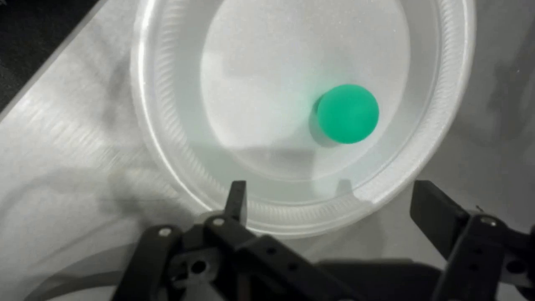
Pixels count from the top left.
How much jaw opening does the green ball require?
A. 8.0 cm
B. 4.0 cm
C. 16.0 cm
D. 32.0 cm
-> B. 4.0 cm
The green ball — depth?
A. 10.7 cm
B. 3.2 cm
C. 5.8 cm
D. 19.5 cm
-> D. 19.5 cm
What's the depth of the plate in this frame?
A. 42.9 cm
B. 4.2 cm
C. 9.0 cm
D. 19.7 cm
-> D. 19.7 cm
